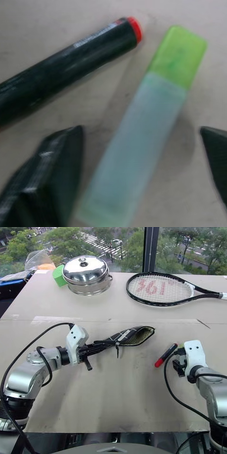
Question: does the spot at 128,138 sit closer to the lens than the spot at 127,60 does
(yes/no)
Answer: Yes.

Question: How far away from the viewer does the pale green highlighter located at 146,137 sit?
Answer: Approx. 8.9 cm.

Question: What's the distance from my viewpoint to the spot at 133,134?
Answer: Approx. 9.0 cm.

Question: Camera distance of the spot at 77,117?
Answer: Approx. 10.1 cm.

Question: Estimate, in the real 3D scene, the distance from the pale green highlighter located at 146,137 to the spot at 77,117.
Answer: Approx. 3.8 cm.

